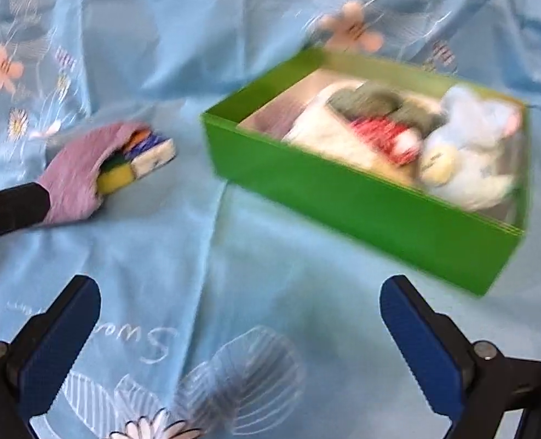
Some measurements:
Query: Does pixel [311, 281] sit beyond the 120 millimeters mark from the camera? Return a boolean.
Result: true
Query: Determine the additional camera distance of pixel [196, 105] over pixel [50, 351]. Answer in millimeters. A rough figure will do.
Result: 341 millimeters
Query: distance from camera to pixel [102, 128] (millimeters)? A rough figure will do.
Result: 348 millimeters
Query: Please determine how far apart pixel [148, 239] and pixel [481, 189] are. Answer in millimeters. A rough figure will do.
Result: 273 millimeters
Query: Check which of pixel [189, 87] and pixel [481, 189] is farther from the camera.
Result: pixel [189, 87]
